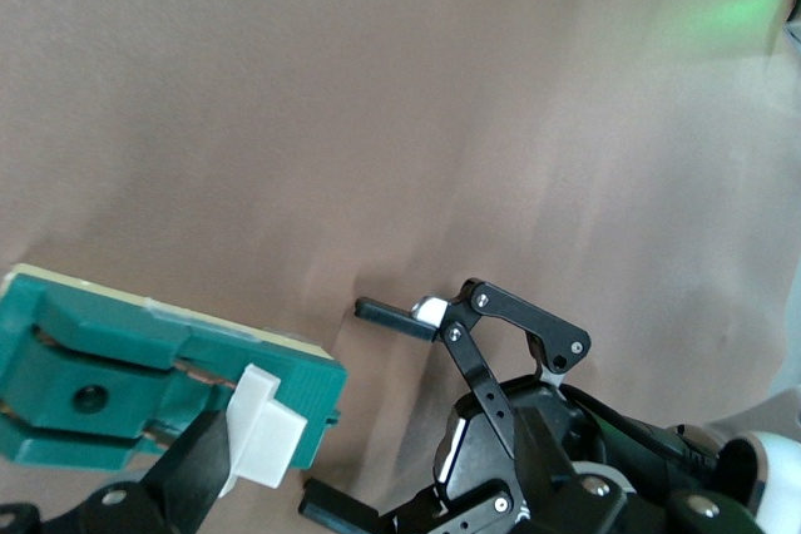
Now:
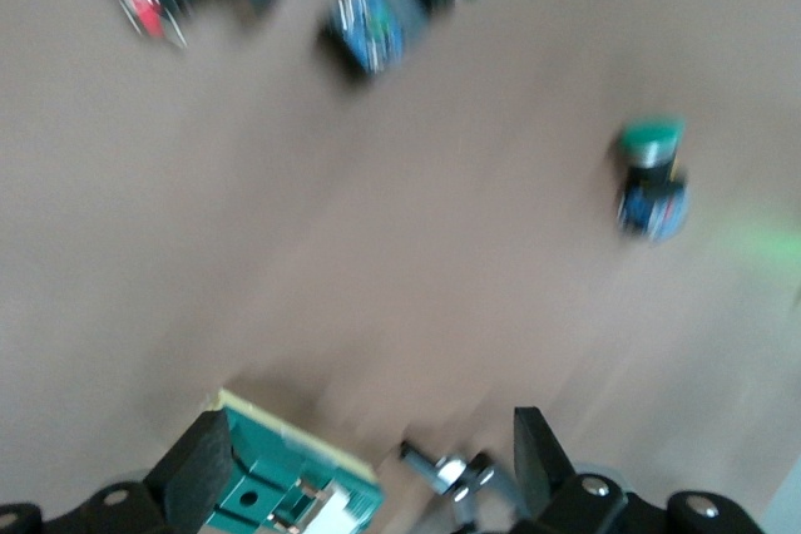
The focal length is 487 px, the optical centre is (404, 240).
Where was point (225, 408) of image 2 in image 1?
[18, 277]
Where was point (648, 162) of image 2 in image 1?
out of view
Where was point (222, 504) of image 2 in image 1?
[39, 419]
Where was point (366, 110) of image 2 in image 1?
out of view
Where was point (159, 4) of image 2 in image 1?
out of view
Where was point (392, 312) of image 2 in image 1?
[275, 102]
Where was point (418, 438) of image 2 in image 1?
[375, 291]
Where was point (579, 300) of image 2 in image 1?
[532, 67]
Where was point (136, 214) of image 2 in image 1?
out of view
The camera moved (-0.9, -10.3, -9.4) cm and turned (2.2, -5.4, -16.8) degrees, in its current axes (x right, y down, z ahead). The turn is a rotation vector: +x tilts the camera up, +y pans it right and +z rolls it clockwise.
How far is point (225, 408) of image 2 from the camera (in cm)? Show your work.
In image 1: (18, 277)
Lens distortion: small
With the camera's turn undone = (18, 277) rotated by (-2.2, 5.4, 16.8) degrees = (90, 193)
Disparity in y = 193 - 408 = -215 px
Pixels from centre = 193 - 240 = -47 px
Depth = (focal length × move down - pixels from centre × move ahead) / disparity = (487 × (-10.3) - (-47) × (-9.4)) / (-215) = (-5016.1 - 441.8) / (-215) = -5457.9 / (-215) = 25.4 cm
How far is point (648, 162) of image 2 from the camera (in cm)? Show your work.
In image 1: out of view, so can't triangulate
Depth ≈ 32.0 cm
